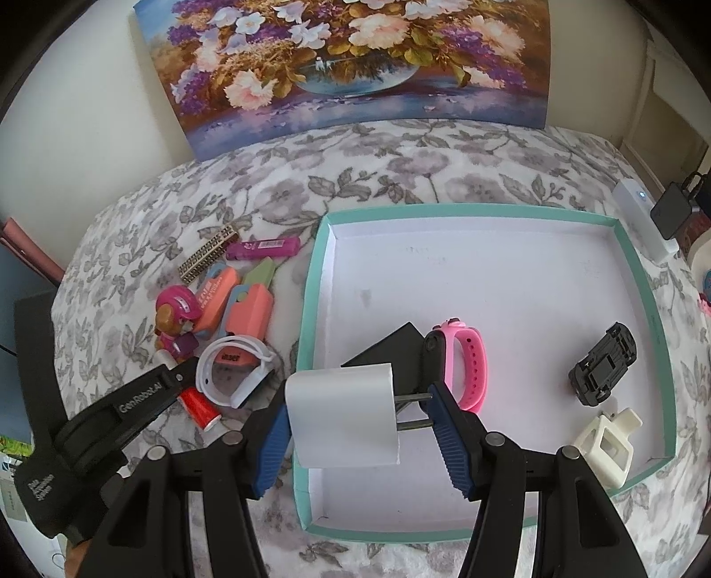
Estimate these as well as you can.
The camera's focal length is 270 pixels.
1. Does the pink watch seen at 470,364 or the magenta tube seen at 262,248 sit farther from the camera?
the magenta tube
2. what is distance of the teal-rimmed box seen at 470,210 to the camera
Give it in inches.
about 7.9 inches
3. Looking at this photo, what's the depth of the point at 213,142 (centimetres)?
about 35.6 centimetres
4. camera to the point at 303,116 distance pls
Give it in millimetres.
about 328 millimetres
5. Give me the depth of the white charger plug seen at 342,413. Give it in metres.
about 0.098 metres
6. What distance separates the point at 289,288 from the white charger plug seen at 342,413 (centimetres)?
about 15.3 centimetres
